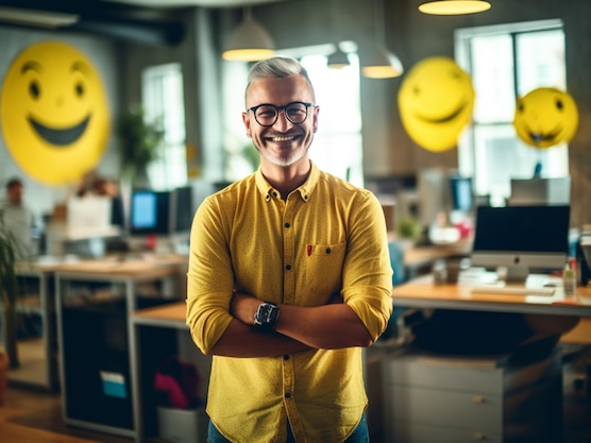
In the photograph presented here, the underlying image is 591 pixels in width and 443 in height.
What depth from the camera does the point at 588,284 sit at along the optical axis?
404cm

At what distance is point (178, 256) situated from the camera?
5972 millimetres

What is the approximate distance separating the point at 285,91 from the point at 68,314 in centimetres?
356

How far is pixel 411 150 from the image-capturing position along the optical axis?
10.1 meters

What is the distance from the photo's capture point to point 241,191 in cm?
197

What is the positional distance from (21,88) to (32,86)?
7.0 inches

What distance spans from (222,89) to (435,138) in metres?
5.02

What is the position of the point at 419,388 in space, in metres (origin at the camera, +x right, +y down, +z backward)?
(0.60, 0.81, -3.86)

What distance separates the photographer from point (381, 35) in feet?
32.8

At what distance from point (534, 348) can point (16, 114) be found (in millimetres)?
8124

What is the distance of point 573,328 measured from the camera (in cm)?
424

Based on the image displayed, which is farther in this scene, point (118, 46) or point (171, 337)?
point (118, 46)

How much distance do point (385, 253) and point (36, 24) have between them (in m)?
8.36

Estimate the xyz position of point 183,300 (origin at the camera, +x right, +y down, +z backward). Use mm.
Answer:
(-735, 515, -5151)

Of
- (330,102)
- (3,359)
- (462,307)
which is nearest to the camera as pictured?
(462,307)

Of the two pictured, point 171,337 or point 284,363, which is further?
point 171,337

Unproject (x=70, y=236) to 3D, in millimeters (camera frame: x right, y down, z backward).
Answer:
(-2185, 145, -7620)

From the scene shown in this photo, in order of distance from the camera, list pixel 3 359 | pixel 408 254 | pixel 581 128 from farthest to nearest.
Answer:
pixel 581 128, pixel 408 254, pixel 3 359

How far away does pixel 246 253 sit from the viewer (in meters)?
1.91

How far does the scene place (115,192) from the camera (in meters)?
9.87

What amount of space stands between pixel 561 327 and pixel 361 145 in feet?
21.0

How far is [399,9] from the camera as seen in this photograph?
1000 cm
